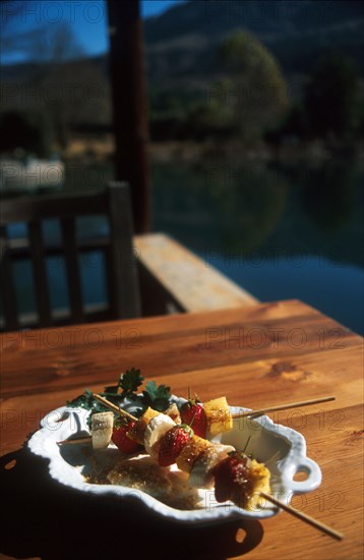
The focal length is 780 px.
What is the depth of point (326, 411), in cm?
86.7
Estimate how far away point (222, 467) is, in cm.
65.8
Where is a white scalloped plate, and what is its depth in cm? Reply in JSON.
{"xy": [260, 445], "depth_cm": 72.5}
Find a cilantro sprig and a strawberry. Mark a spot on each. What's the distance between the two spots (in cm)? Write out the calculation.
Cilantro sprig: at (128, 393), depth ≈ 80.3 cm
Strawberry: at (233, 479), depth ≈ 64.4 cm
Gap across the image ≈ 10.9 cm
Depth gap = 80.3 - 64.4 = 15.9 cm
Straight-line distance = √(gap across the image² + depth gap²) = √(10.9² + 15.9²) = 19.3 cm
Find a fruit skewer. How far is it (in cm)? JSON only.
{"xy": [213, 464], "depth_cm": 66.7}
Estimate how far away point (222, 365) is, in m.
1.020
